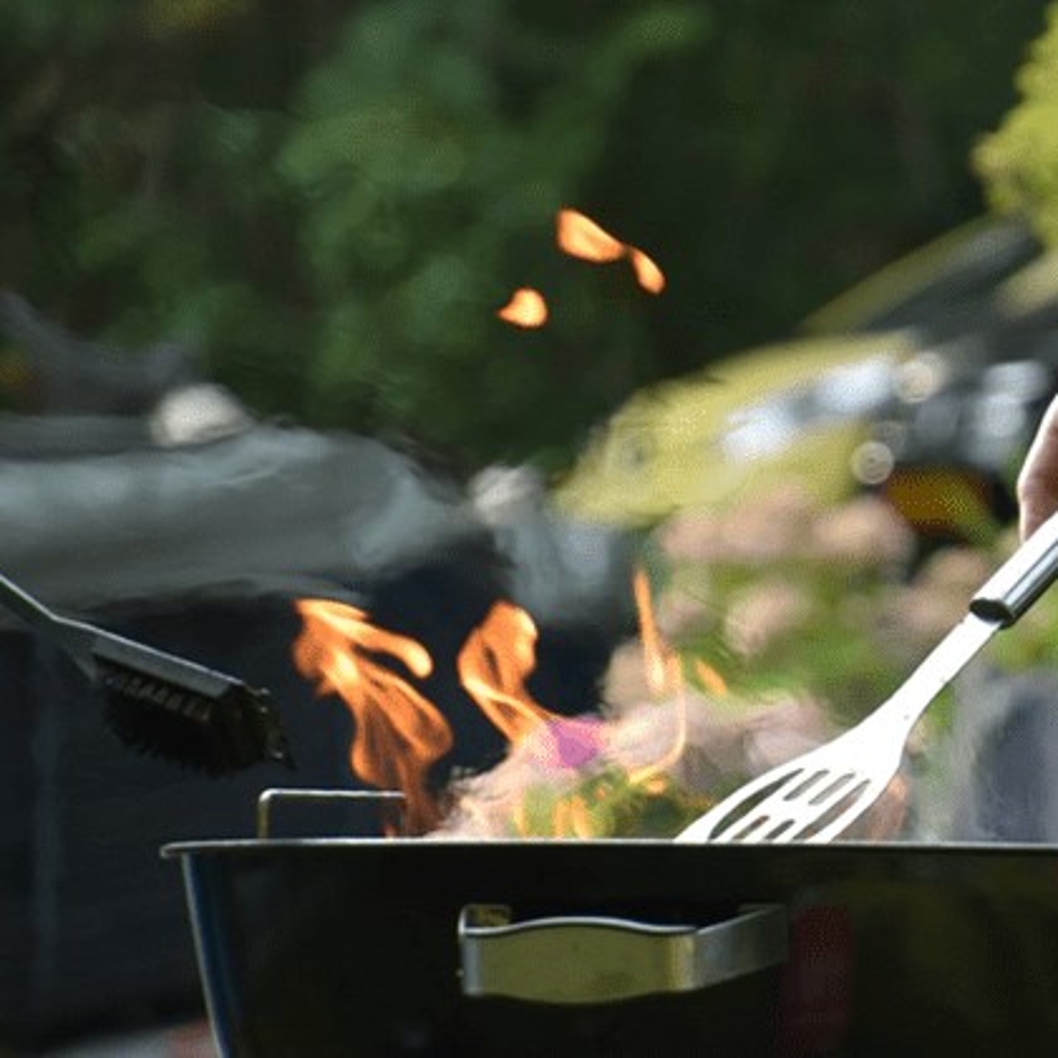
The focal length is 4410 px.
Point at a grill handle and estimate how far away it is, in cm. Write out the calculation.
Pixel: (610, 955)
Endpoints: (462, 961), (787, 948)
Size in the image = √((787 - 462)² + (961 - 948)²) = 325 px
Real size ≈ 14.4 cm
Depth = focal length × real size / size in the image = 4410 × 14.4 / 325 = 195.4 cm
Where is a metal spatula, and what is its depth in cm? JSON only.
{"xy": [885, 731], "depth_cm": 220.3}
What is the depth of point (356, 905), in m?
2.007
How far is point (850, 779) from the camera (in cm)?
220.4
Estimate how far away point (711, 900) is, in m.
1.979
